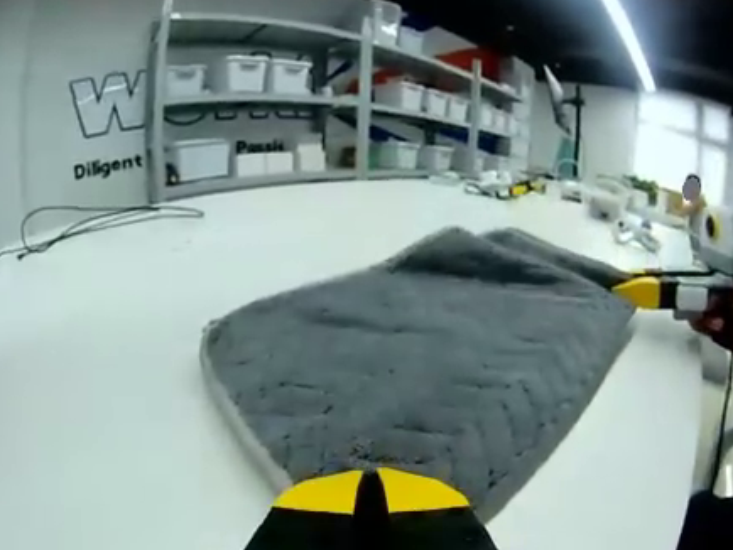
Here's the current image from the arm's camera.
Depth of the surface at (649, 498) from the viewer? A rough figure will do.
around 10 centimetres
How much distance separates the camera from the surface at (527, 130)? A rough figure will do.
around 445 centimetres
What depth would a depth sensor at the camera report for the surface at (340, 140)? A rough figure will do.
around 315 centimetres
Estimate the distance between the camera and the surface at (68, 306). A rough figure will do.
around 28 centimetres
